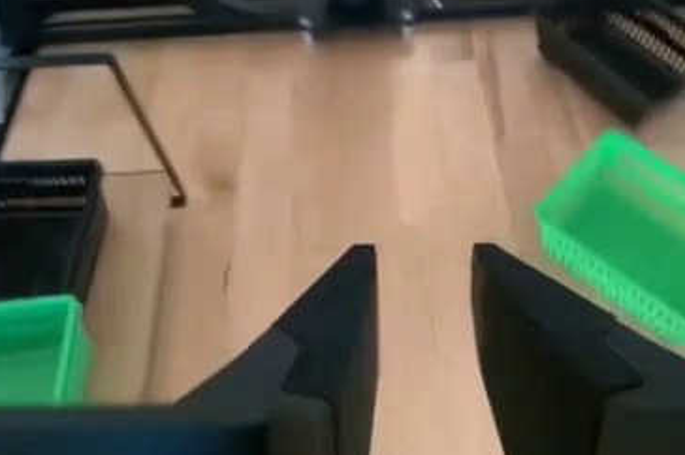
What about the green basket at column 652, row 237, within 20 cm of the jaw tips?
Answer:
no
